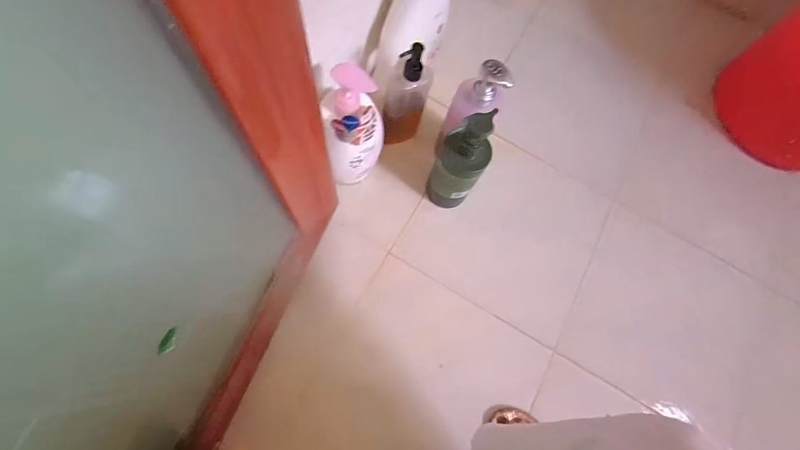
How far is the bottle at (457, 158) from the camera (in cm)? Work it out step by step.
Edges: (495, 108), (432, 203)
Actual size ≈ 16.8 cm
Size in pixels = √((495 - 432)² + (203 - 108)²) = 114 px
Focal length ≈ 380 px
Depth = focal length × actual size / size in pixels = 380 × 16.8 / 114 = 56.0 cm
